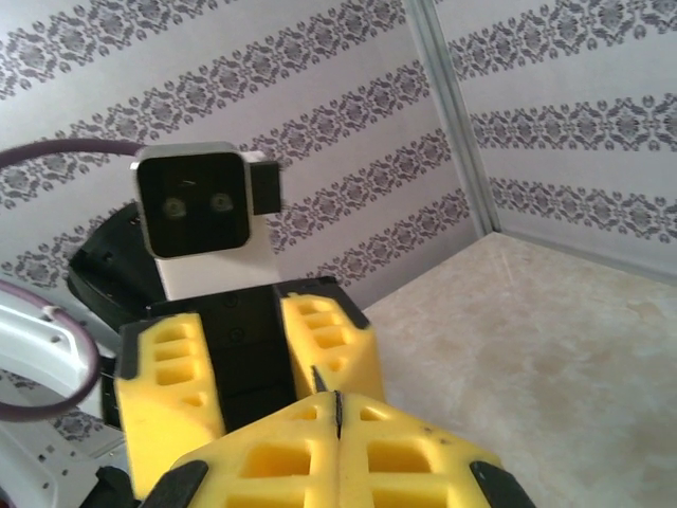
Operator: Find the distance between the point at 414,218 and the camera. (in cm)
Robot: 86.0 cm
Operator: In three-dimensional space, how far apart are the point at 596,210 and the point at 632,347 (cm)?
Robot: 24.4 cm
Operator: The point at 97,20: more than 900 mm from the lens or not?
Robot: No
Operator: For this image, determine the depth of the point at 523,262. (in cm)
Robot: 72.4 cm
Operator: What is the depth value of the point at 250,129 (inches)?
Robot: 28.1 in
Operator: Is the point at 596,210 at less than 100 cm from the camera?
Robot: Yes
